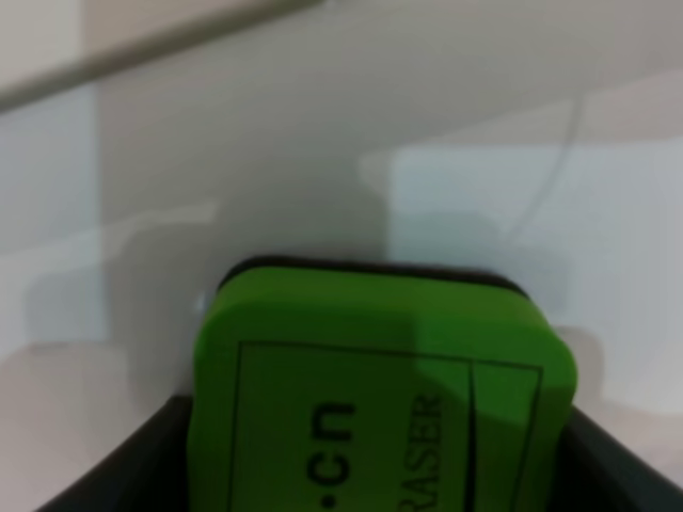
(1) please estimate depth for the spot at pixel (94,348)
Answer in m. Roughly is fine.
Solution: 0.12m
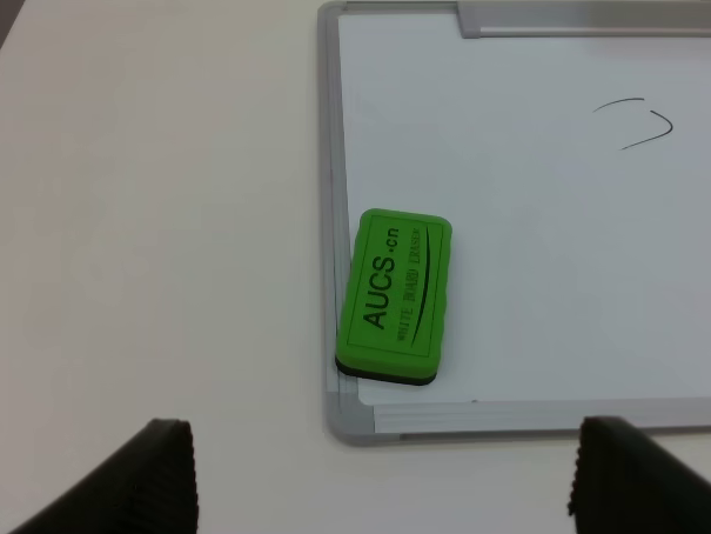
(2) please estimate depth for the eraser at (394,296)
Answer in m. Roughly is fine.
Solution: 0.41m
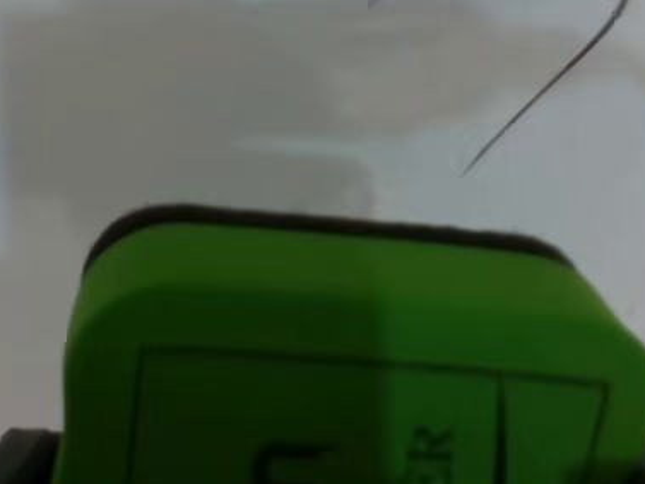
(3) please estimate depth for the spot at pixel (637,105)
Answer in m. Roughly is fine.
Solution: 0.25m
